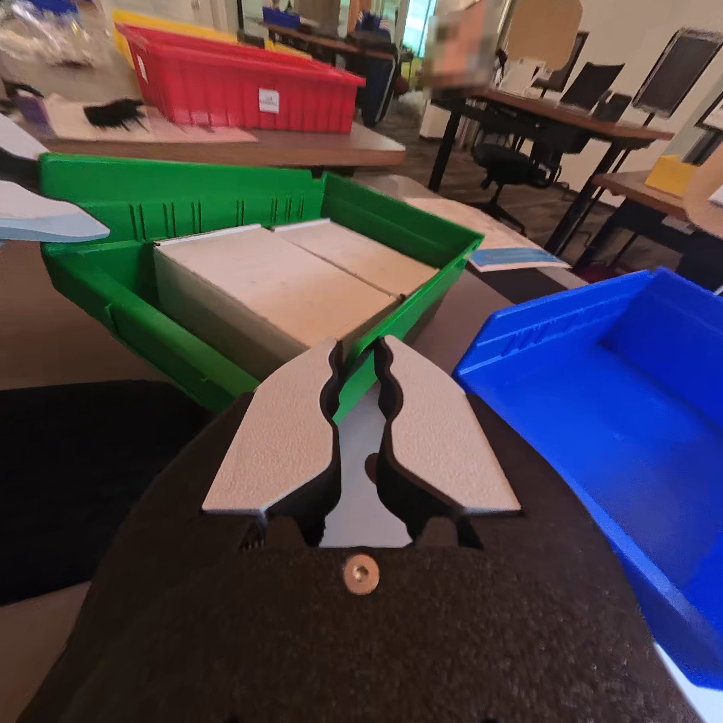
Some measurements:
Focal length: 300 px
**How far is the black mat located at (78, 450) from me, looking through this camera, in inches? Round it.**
7in

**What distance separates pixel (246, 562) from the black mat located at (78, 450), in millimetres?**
204mm

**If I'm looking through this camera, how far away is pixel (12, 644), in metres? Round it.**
0.14m

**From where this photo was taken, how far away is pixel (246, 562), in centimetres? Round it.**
5cm

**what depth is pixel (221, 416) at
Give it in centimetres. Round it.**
9cm

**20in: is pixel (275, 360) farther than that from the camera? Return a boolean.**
false

